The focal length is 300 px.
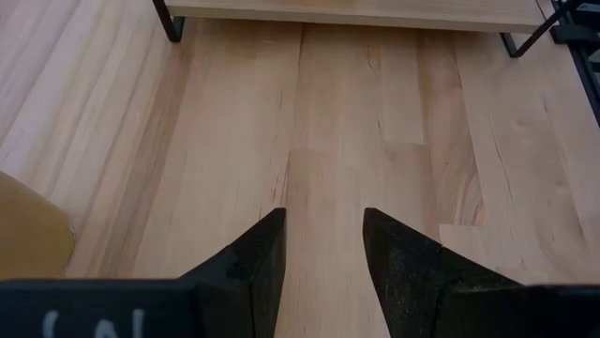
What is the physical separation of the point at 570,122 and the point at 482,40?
0.448 feet

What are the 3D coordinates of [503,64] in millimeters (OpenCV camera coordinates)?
(241, -129, 359)

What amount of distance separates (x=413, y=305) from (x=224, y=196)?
0.713ft

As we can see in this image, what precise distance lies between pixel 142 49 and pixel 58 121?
0.110 metres

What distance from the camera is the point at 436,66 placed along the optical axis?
1.144 feet

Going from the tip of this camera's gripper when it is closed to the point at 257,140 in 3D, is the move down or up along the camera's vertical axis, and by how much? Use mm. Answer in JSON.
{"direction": "up", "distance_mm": 50}

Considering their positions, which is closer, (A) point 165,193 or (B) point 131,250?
(B) point 131,250

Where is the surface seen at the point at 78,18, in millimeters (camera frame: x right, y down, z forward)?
(-249, -171, 333)

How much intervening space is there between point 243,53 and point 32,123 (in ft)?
0.694

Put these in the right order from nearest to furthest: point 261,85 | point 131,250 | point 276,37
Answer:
1. point 131,250
2. point 261,85
3. point 276,37

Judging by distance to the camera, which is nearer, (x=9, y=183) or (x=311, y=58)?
(x=9, y=183)

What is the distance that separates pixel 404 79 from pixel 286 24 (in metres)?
0.150

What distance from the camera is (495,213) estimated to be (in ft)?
0.924

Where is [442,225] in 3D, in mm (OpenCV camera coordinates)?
(126, 48, 273)

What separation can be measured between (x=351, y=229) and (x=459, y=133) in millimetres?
159

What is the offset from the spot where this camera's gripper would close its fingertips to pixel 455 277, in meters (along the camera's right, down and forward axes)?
(0.021, 0.002, -0.049)

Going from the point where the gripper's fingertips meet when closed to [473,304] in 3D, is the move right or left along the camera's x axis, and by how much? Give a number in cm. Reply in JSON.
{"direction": "right", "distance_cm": 1.9}

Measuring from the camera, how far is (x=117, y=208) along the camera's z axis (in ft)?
0.835

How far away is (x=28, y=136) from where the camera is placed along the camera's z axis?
27.3 cm

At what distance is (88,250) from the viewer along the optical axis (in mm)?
239

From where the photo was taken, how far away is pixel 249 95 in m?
0.311

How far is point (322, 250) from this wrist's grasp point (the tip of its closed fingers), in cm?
15.3

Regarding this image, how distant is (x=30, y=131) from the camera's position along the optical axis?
27.5cm

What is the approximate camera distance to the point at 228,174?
0.903 feet

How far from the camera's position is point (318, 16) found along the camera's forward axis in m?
0.309

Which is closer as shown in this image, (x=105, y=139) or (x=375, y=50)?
(x=105, y=139)

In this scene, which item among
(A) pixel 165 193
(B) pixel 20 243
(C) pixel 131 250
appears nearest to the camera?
(B) pixel 20 243
